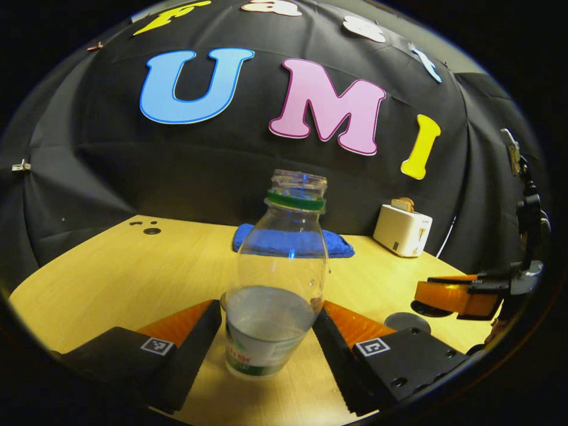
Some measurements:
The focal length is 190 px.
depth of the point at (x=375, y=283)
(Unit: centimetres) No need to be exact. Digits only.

38

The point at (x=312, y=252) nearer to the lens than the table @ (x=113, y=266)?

Yes

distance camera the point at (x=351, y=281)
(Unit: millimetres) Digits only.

376

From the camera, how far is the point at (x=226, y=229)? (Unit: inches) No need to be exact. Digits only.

22

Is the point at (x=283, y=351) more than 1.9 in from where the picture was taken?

Yes

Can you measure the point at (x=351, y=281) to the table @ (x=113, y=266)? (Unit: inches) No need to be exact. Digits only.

20

